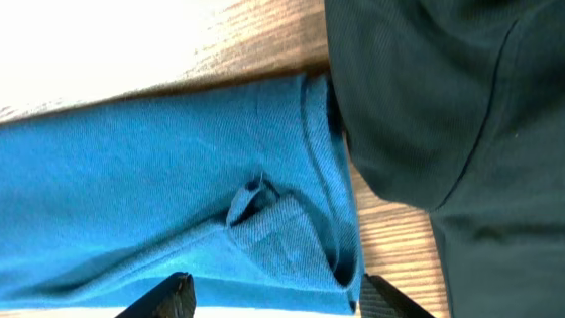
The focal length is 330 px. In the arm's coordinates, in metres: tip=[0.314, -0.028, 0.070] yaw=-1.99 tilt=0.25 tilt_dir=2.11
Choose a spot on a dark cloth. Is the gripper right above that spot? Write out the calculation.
Dark cloth: at (466, 64)
Spot straight below the gripper: (297, 167)
Offset right in the image ≈ 0.052 m
Offset up in the image ≈ 0.050 m
Image right, in the arm's axes = (cos(yaw), sin(yaw)) = (cos(-1.99), sin(-1.99)) = (-0.407, -0.913)
Image up, in the arm's axes = (-sin(yaw), cos(yaw)) = (0.913, -0.407)
Move = offset right * image right + offset up * image up = 0.052 * (-0.407, -0.913) + 0.050 * (0.913, -0.407) = (0.024, -0.068) m
Goal = tip + move = (0.314, -0.028) + (0.024, -0.068) = (0.338, -0.096) m
Length of the move = sqrt(0.024^2 + (-0.068)^2) = 0.072 m
Lined up (within 0.02 m)? 0.072 >= 0.02, so no
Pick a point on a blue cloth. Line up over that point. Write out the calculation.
Blue cloth: at (119, 194)
Spot straight below the gripper: (297, 167)
Offset right in the image ≈ -0.101 m
Offset up in the image ≈ -0.038 m
Image right, in the arm's axes = (cos(yaw), sin(yaw)) = (cos(-1.99), sin(-1.99)) = (-0.407, -0.913)
Image up, in the arm's axes = (-sin(yaw), cos(yaw)) = (0.913, -0.407)
Move = offset right * image right + offset up * image up = -0.101 * (-0.407, -0.913) + (-0.038) * (0.913, -0.407) = (0.006, 0.108) m
Goal = tip + move = (0.314, -0.028) + (0.006, 0.108) = (0.320, 0.080) m
Length of the move = sqrt(0.006^2 + 0.108^2) = 0.108 m
Lined up before the move (within 0.02 m)? 0.108 >= 0.02, so no
